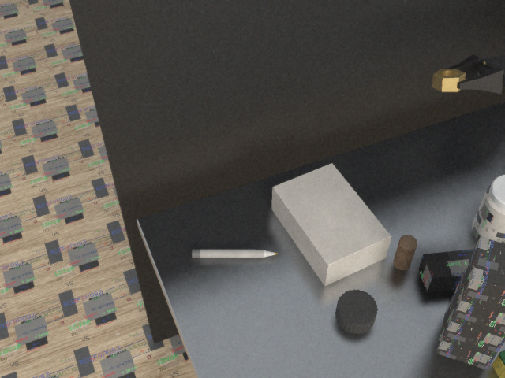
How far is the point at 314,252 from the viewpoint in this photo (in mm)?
1018

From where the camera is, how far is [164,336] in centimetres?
167.6

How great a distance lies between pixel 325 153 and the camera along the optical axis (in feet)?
4.54

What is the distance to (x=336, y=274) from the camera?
1021mm

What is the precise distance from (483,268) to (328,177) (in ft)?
1.13

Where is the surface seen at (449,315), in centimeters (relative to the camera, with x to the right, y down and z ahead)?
(27.7, 17.8, 92.9)

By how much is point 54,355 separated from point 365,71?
41.15 inches

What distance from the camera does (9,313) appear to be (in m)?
1.74

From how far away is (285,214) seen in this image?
1.08 metres

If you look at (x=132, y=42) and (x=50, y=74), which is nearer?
(x=132, y=42)

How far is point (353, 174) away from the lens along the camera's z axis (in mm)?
1182

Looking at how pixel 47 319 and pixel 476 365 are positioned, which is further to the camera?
pixel 47 319

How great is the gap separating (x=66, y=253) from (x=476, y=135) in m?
1.16

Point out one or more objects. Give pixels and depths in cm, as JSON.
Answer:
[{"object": "marker", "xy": [232, 253], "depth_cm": 105.6}, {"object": "box", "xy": [330, 224], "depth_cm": 103.4}]

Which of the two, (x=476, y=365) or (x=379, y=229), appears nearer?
(x=476, y=365)

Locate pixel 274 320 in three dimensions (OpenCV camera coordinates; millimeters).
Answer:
(34, 198, 994)

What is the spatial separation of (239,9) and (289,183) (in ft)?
0.95

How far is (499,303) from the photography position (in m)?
0.82
